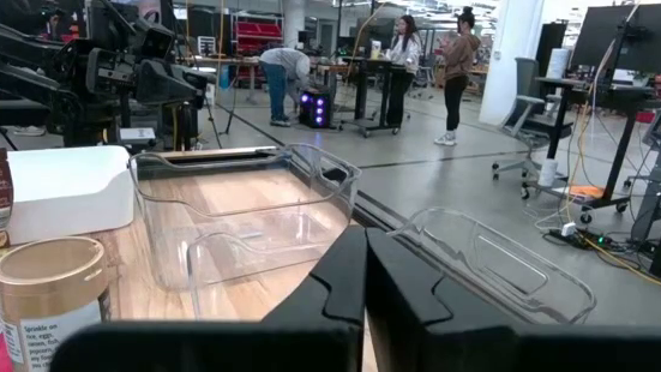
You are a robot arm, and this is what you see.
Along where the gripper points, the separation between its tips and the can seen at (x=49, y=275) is 4.1in.
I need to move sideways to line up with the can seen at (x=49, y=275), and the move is 7.2in to the left.
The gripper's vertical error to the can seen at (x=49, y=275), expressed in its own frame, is 3.3in down.
